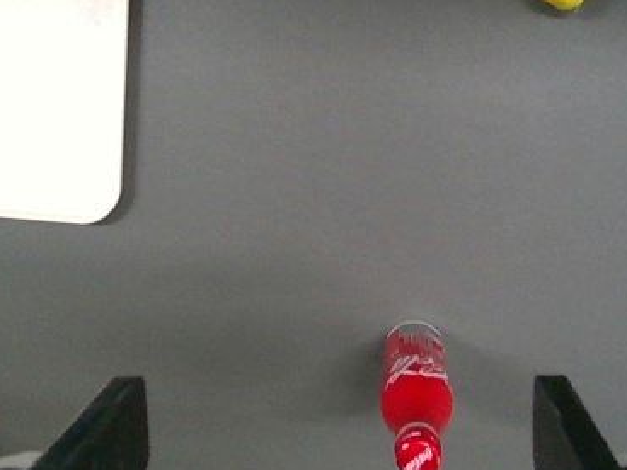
How far away along the pointing direction is the bottle at x=418, y=399 from the gripper fingertips, in centimeters? Digits only. -> 26.9
left/right + up/down from the gripper axis to the bottle at x=418, y=399
Use centimeters. -> right 3.8, down 14.1
